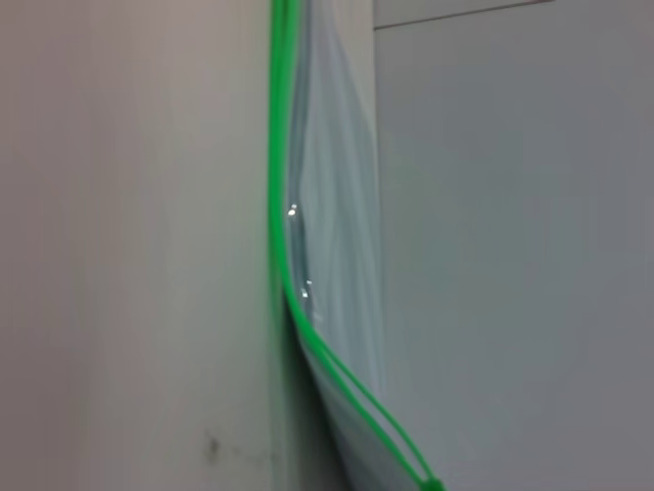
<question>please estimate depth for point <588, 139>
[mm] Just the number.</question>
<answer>470</answer>
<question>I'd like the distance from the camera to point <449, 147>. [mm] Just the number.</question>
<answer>507</answer>
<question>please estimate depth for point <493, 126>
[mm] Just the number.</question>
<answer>497</answer>
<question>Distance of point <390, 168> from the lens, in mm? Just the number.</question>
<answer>521</answer>
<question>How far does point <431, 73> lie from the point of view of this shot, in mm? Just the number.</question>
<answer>526</answer>
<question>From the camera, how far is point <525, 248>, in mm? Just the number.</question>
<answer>471</answer>
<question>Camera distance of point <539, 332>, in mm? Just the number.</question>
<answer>456</answer>
